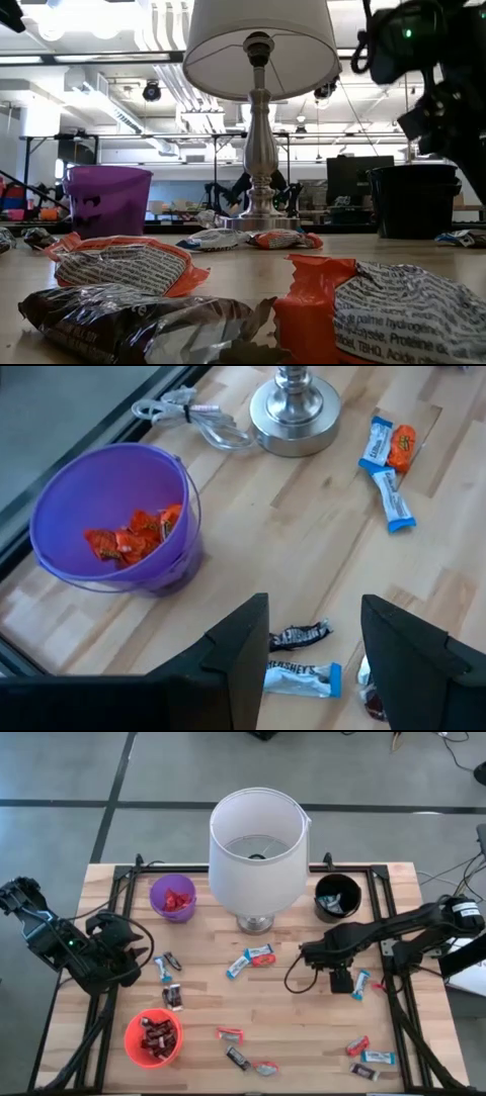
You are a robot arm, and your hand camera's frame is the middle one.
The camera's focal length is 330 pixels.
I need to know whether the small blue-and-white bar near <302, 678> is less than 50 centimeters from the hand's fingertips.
Yes.

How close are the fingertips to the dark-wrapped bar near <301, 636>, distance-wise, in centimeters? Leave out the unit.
24.0

